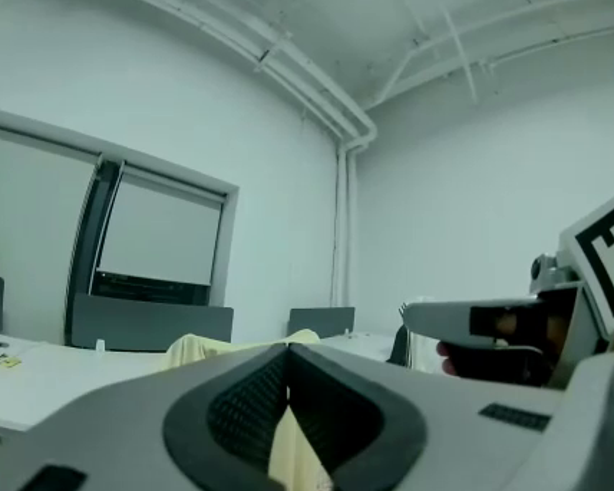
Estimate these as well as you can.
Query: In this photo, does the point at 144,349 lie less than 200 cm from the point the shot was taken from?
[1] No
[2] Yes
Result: [2]
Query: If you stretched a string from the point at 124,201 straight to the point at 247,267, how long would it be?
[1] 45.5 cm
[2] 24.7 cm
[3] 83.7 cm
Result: [3]
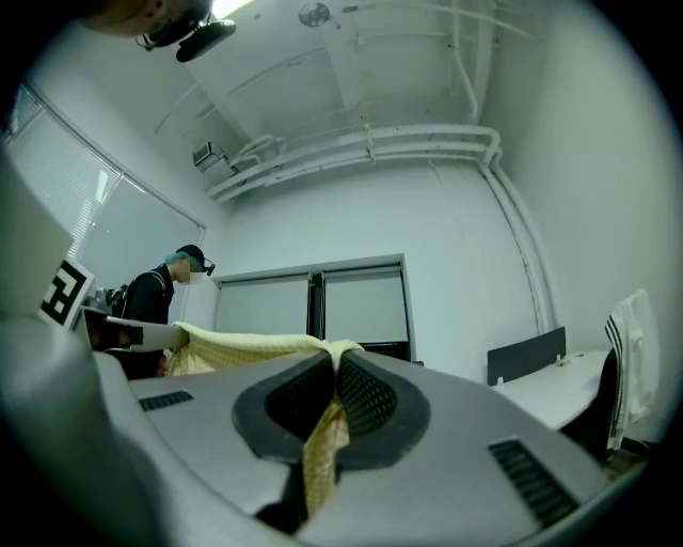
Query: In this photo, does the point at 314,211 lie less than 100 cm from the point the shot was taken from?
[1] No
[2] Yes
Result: [1]
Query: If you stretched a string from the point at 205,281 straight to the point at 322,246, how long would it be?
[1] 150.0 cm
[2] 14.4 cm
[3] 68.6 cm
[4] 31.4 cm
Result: [1]
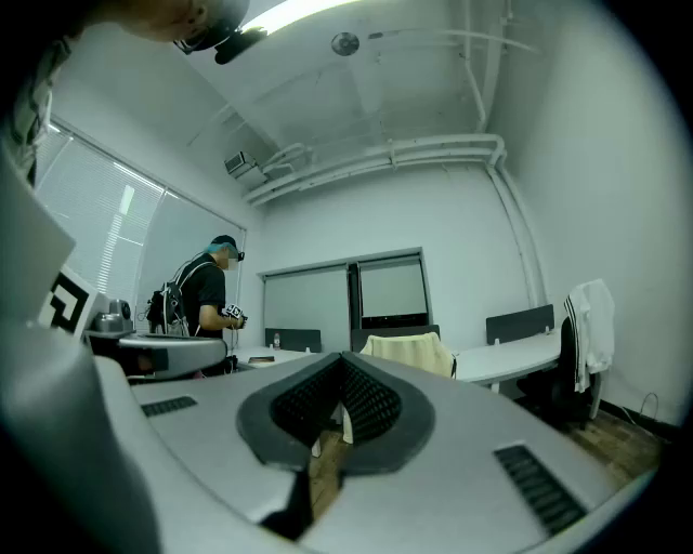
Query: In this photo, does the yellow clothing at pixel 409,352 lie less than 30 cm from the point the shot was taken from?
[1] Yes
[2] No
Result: [2]
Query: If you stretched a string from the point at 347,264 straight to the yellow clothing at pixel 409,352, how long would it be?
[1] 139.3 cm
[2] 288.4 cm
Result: [1]
